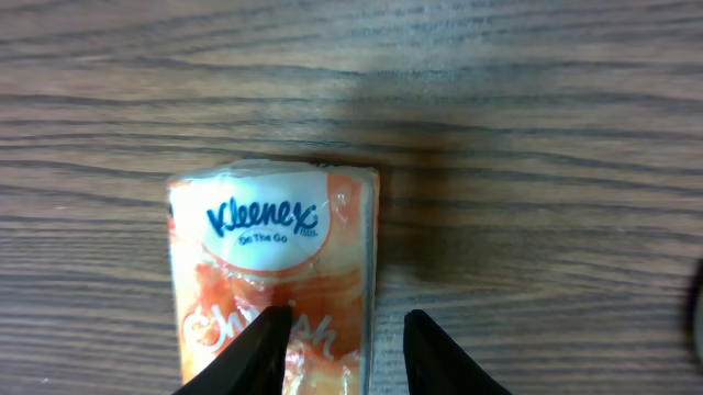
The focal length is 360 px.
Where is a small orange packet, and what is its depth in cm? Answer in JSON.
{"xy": [275, 219], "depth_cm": 8.7}
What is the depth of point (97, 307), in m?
0.128
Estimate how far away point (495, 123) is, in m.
0.100
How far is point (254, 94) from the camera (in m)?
0.106
